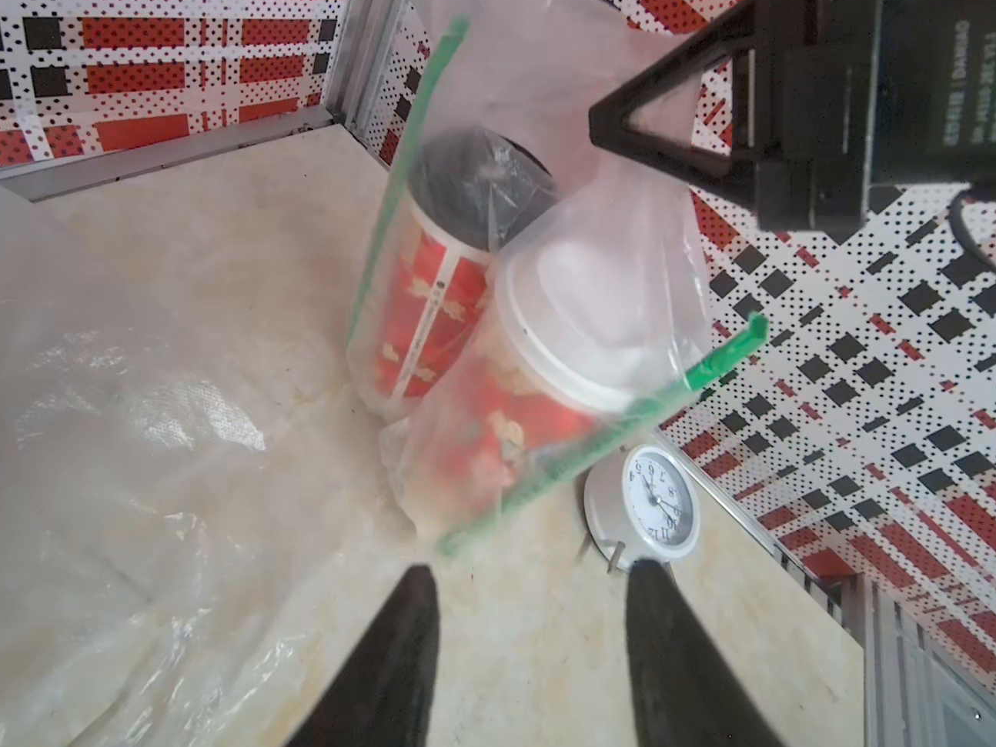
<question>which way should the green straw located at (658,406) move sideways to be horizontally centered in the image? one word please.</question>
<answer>Left</answer>
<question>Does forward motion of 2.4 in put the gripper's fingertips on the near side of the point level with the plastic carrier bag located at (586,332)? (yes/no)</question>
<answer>Yes</answer>
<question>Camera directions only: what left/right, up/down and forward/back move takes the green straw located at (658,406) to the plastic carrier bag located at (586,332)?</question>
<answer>Left: 1.2 in, up: 1.1 in, back: 0.3 in</answer>
